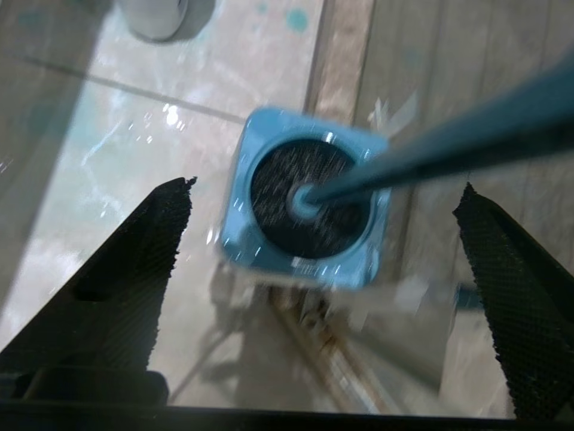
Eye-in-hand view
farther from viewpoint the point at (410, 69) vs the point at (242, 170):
The point at (410, 69).
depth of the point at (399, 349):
16.3 inches.
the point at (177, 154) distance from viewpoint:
15.2 inches.
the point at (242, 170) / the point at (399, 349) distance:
11.6 inches.
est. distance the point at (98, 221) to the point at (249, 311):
6.7 inches.
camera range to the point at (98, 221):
14.3 inches.
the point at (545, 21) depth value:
19.7 inches.
